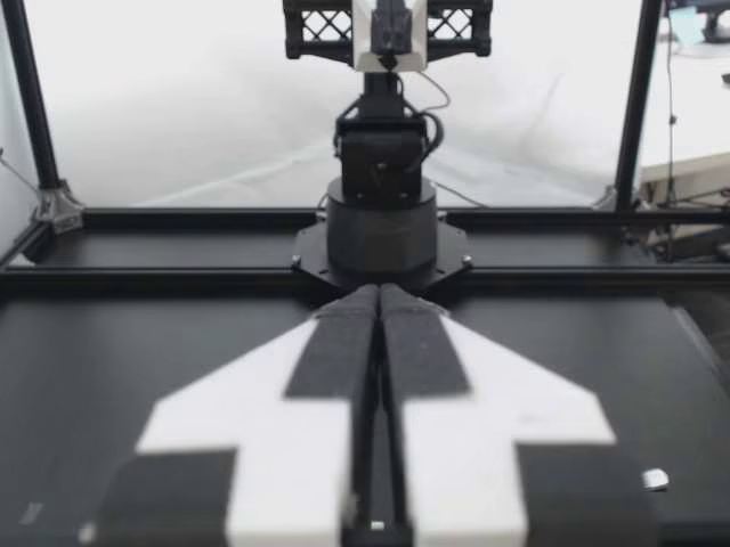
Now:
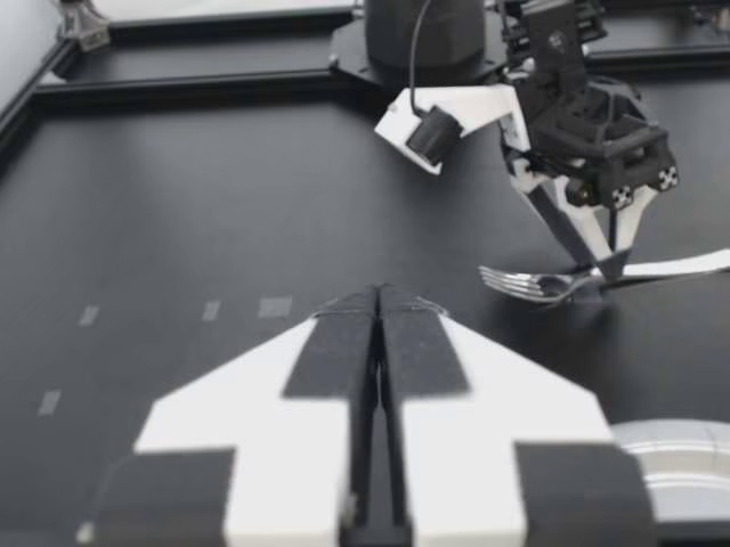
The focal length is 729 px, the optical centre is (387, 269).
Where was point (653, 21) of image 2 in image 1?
[587, 239]
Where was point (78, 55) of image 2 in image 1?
[49, 238]
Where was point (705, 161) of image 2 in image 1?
[635, 376]
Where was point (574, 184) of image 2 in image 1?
hidden
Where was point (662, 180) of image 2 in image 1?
hidden
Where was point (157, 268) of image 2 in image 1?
[108, 462]
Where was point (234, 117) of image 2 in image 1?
[196, 309]
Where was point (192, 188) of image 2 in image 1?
[149, 379]
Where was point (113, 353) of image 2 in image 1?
out of view
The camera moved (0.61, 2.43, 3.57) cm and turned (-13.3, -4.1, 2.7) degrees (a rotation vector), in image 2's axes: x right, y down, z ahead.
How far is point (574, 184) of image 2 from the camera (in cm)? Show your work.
Match in image 1: hidden, so can't triangulate
Estimated depth: about 40.0 cm
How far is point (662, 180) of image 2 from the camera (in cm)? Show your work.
Match in image 1: hidden, so can't triangulate
Estimated depth: about 40.0 cm
